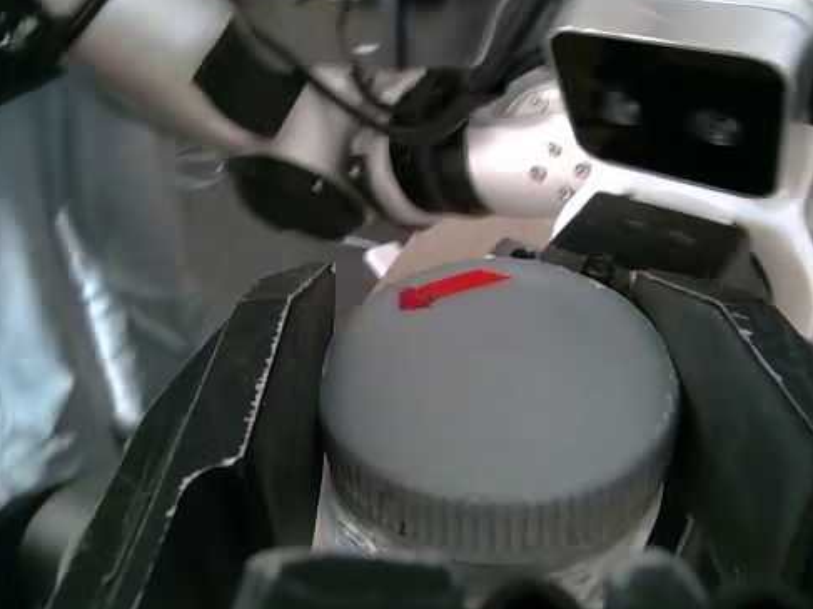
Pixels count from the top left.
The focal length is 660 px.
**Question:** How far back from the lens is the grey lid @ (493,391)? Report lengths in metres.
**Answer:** Around 0.08 m

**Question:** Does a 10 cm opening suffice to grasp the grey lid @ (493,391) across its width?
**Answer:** Yes

